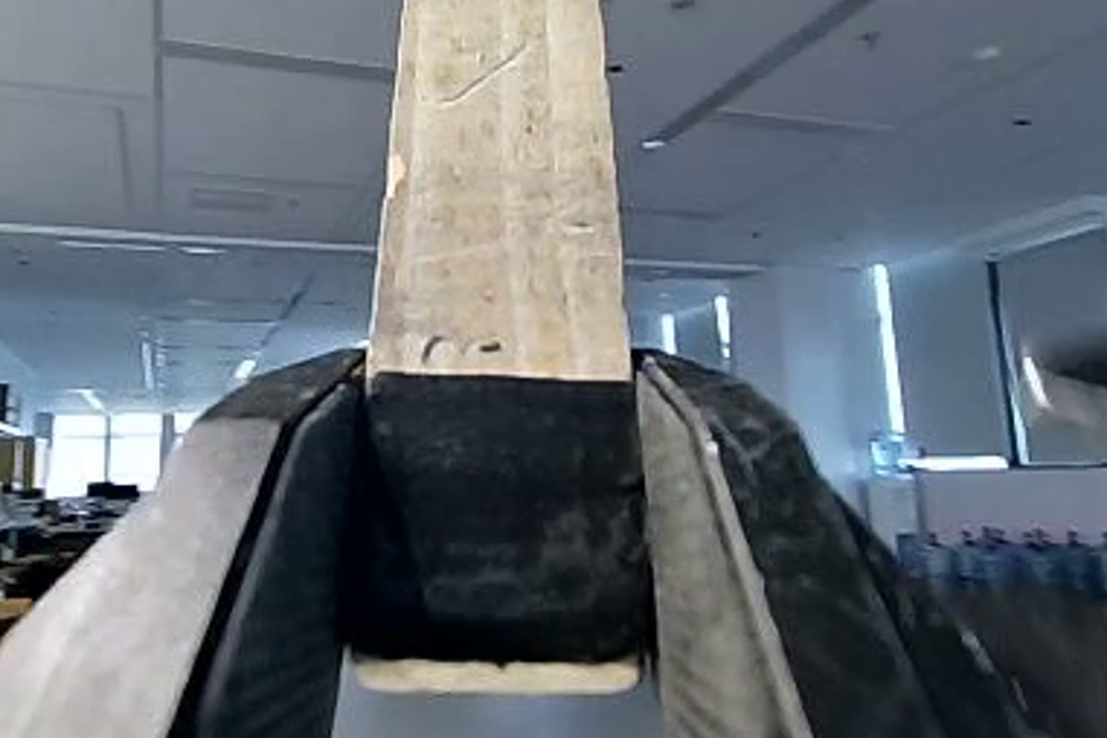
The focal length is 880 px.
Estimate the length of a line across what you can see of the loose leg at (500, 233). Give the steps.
Physical size ≈ 3.0 cm
Edges: (380, 231), (618, 236)
Size in the image = √((618 − 380)² + (236 − 231)²) = 238 px
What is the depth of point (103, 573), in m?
0.062
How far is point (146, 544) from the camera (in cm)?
6.4
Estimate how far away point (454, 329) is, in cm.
10.0
